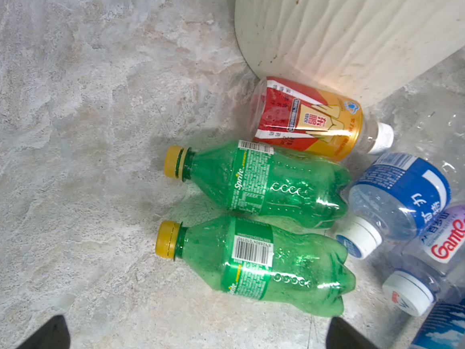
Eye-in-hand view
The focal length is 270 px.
Give me the longest visible dimension of the green bottle at (254,260). [inches] Answer in JSON. -> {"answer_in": 6.4}
